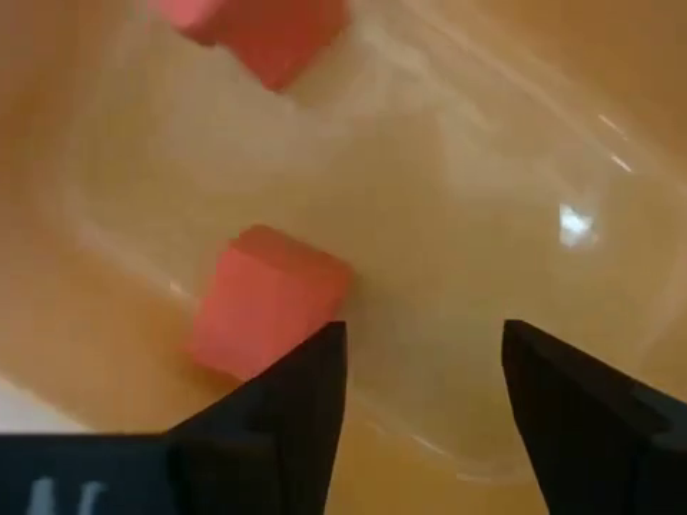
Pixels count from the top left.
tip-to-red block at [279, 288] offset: 3.5 cm to the left, 0.8 cm up, 1.0 cm forward
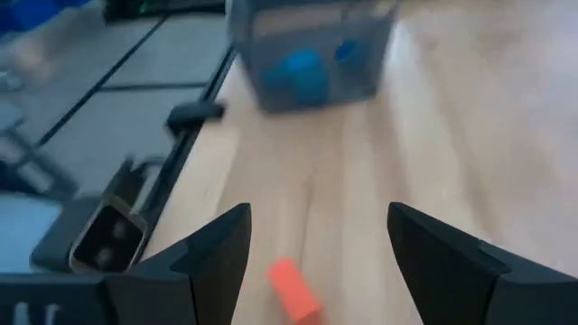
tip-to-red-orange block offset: 0.5 cm to the left, 6.1 cm down, 1.5 cm forward
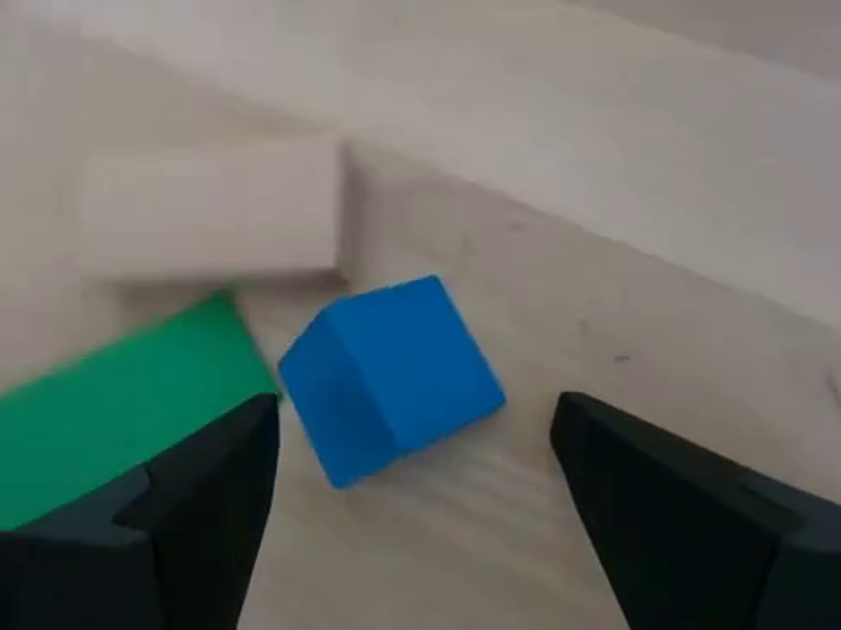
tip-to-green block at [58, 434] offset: 7.0 cm to the left, 0.4 cm down, 0.1 cm back
